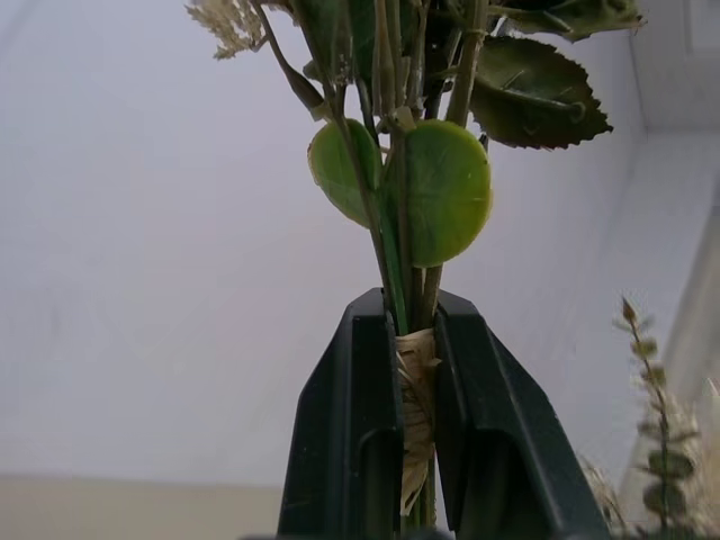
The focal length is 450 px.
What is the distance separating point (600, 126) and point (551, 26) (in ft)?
0.09

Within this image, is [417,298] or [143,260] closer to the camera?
[417,298]

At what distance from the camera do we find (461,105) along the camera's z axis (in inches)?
3.38

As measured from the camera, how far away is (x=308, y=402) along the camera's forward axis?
6.7 centimetres

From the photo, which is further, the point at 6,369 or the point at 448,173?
the point at 6,369

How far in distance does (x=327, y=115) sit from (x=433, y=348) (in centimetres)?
5.0

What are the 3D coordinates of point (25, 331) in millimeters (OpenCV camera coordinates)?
(-361, 65, 472)

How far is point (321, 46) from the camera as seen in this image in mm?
87

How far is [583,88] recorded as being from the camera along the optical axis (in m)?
0.10

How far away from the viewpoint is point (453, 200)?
8.1 cm

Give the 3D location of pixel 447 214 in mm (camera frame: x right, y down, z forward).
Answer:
(16, -11, 82)

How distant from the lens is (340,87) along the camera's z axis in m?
0.09

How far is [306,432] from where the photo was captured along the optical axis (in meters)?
0.06

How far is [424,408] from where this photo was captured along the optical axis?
8.0 cm

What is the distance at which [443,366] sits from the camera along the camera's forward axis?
7.5 cm

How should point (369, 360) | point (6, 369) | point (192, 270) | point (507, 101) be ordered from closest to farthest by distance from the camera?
point (369, 360), point (507, 101), point (6, 369), point (192, 270)

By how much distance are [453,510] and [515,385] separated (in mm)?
23

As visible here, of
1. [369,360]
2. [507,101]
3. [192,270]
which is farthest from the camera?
[192,270]

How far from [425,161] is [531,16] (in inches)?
1.96

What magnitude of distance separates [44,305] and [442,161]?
21.37 inches

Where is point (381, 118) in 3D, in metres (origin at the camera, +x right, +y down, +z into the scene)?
(0.004, -0.029, 0.084)

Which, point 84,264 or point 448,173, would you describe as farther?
point 84,264

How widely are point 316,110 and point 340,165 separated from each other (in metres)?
0.01
